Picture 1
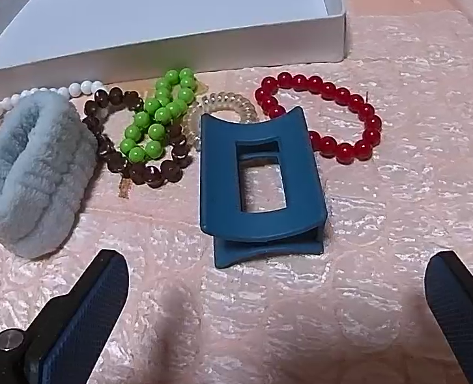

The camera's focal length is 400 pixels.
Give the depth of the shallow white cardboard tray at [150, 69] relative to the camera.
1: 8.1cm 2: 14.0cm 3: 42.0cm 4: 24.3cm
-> 4
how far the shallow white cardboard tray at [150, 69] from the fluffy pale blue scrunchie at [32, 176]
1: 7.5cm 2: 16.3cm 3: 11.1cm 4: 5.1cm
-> 3
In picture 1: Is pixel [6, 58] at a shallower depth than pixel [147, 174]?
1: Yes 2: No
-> 2
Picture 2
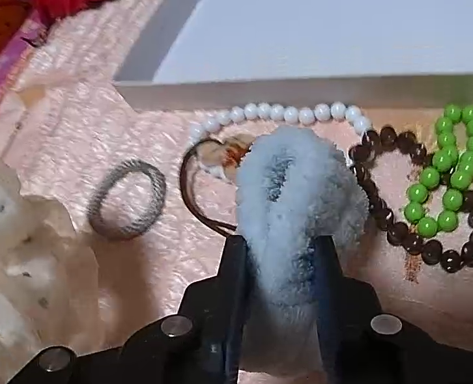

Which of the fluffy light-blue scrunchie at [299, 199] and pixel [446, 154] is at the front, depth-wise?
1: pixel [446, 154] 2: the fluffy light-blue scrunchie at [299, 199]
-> 2
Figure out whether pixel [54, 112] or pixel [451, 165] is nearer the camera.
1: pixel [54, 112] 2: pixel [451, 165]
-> 2
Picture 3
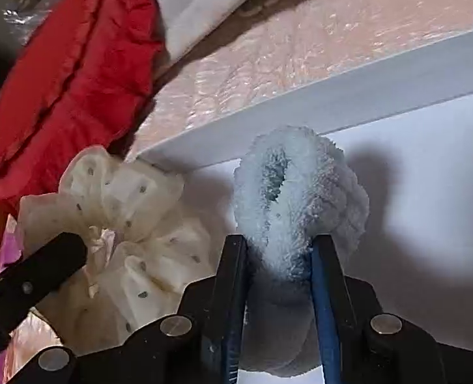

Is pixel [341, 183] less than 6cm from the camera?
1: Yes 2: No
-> 2
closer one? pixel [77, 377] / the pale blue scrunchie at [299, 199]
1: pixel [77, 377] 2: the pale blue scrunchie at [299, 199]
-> 1
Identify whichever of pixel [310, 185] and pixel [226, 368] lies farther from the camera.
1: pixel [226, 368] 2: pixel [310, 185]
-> 2
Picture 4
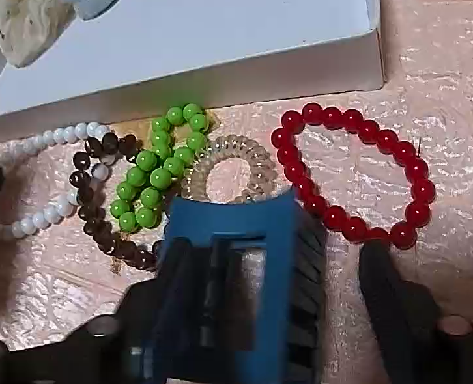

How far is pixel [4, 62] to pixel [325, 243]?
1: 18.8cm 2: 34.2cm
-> 2
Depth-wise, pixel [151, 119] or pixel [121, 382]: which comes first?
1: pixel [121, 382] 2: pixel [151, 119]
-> 1
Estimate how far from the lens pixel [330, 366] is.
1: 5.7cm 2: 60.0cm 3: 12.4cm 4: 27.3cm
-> 3
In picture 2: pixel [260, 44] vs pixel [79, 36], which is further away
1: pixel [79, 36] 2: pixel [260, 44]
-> 1
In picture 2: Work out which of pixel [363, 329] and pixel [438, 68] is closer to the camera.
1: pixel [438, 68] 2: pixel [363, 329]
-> 2
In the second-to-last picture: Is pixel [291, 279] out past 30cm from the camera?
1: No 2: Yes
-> 1
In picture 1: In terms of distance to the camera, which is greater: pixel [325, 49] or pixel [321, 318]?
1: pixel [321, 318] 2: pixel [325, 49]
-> 2
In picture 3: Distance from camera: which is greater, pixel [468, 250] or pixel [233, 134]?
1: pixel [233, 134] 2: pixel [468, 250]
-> 1
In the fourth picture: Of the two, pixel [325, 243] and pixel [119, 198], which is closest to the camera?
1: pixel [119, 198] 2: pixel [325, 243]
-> 2
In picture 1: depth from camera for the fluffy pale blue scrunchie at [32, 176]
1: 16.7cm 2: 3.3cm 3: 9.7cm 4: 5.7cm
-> 1
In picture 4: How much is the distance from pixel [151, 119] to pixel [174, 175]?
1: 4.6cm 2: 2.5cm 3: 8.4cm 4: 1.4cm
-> 1
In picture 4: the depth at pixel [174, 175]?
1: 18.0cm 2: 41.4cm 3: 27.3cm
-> 1
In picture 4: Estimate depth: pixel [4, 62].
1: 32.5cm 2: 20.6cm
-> 1
